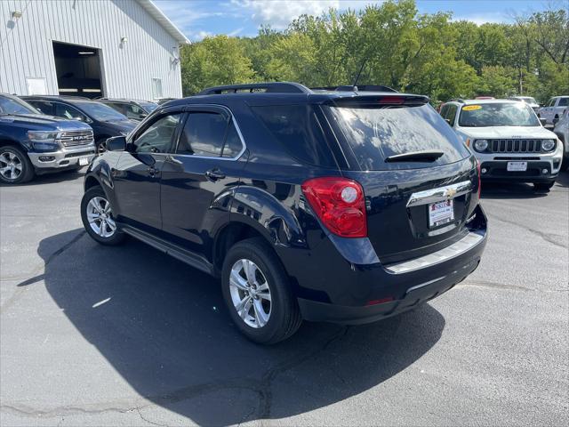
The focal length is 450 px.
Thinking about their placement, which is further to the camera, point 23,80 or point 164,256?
point 23,80

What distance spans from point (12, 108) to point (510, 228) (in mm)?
10399

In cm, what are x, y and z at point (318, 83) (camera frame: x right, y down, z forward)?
(279, -1063, 3688)

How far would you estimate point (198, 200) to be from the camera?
3775mm

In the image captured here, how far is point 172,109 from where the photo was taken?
4.31m

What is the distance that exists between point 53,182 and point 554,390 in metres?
9.96

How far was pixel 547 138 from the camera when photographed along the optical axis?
8.30m

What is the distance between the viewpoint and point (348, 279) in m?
2.77

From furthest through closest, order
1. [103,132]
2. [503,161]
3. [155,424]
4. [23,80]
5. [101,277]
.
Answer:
1. [23,80]
2. [103,132]
3. [503,161]
4. [101,277]
5. [155,424]

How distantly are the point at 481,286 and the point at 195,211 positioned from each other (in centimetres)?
289

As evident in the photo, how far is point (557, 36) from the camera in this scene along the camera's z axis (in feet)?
148

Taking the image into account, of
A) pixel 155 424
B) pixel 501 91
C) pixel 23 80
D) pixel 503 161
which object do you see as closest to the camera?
pixel 155 424

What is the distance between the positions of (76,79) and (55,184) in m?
20.4

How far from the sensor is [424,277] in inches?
118

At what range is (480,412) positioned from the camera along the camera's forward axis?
2.69 metres

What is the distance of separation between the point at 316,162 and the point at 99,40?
844 inches

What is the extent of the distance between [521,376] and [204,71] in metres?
45.9

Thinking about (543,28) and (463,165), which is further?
(543,28)

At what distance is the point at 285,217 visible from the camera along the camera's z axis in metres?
2.98

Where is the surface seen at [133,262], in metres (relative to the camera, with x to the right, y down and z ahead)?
(-1.69, 0.55, 5.07)

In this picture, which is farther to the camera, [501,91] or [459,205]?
[501,91]

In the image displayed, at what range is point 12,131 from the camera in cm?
934

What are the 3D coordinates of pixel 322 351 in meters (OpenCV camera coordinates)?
(0.28, 1.03, 3.38)
